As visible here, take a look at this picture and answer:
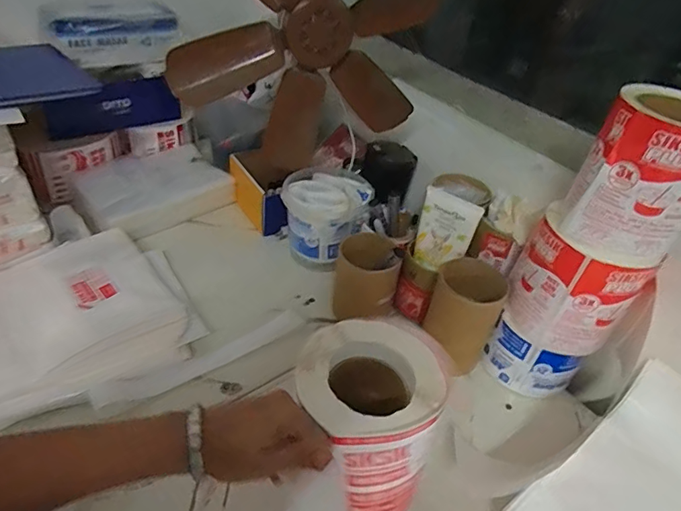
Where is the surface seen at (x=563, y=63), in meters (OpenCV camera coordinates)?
(0.595, -0.513, 1.284)

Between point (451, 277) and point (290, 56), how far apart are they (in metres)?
0.314

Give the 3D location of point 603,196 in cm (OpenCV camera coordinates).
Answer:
(24.2, -5.4, 44.2)

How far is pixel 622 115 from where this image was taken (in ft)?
1.383

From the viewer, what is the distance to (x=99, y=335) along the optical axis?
54.5cm

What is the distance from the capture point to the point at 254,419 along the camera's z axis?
0.356 meters

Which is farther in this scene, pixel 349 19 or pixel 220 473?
pixel 349 19

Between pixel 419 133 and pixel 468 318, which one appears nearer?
pixel 468 318

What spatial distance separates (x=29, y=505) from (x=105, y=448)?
0.058 meters

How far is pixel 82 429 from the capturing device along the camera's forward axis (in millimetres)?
343

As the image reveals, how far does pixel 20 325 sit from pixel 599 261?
0.625 meters

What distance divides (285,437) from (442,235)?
347 mm

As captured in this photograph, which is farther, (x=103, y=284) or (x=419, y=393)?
(x=103, y=284)

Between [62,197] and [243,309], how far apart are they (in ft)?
1.244

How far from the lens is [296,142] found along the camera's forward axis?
64.3 centimetres

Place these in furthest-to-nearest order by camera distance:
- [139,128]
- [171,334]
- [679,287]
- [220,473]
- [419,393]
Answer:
1. [139,128]
2. [171,334]
3. [679,287]
4. [419,393]
5. [220,473]

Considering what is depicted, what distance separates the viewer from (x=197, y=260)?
744 mm

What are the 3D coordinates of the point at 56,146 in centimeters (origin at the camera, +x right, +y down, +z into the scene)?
(-45.6, -17.4, 77.7)

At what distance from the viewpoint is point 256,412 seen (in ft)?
1.180

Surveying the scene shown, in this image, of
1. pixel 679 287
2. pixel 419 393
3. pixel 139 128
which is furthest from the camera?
pixel 139 128

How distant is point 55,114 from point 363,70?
507 mm

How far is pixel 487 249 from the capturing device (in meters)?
0.608

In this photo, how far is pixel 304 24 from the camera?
0.515m
